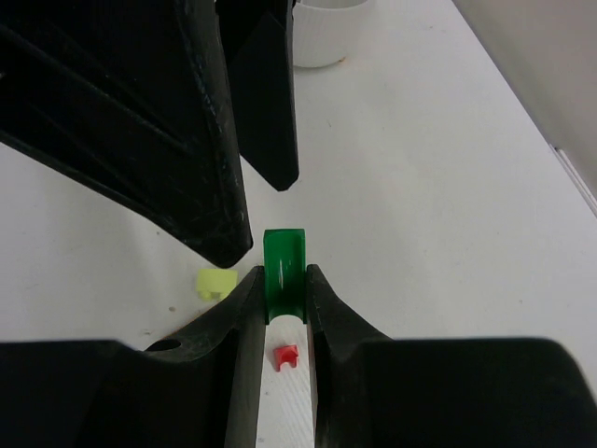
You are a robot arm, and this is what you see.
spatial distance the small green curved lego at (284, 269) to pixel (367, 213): 254 mm
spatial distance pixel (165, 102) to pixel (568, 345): 453 mm
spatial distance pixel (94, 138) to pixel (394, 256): 322 mm
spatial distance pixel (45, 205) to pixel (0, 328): 105 mm
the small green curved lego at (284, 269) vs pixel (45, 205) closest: The small green curved lego at (284, 269)
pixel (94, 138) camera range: 91 mm
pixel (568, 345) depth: 378 mm
